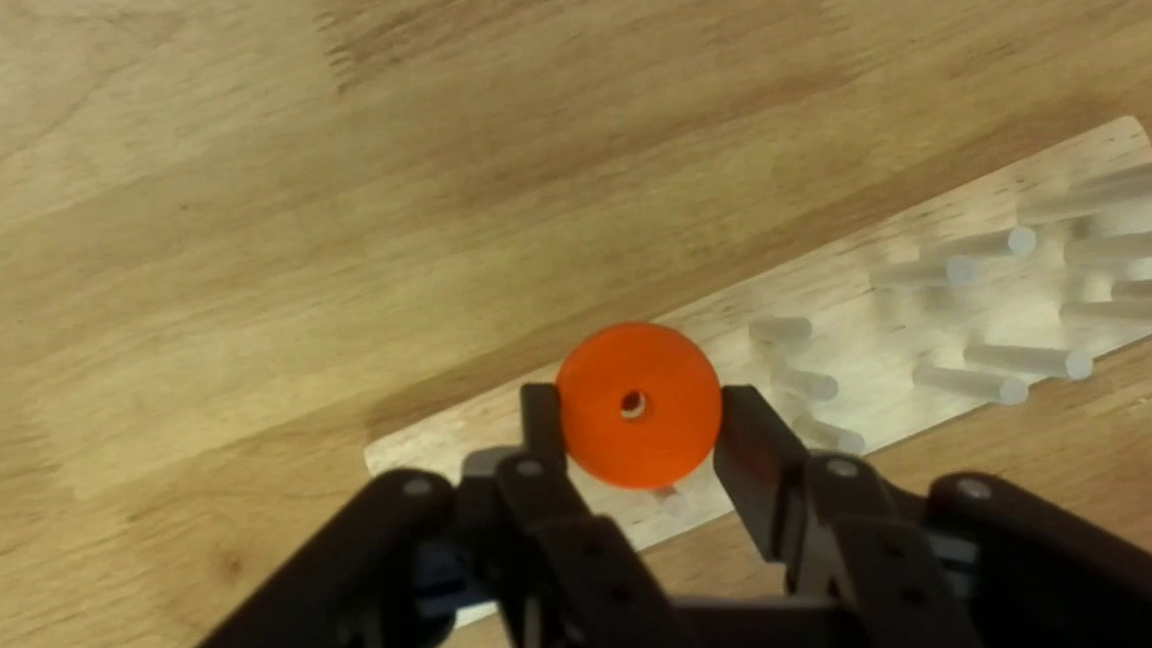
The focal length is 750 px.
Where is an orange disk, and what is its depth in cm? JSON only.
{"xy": [637, 376], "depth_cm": 15.7}
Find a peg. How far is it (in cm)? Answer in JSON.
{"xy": [1001, 388], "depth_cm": 16.8}
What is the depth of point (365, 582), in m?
0.097
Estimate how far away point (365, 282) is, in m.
0.205
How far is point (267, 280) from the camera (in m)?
0.205
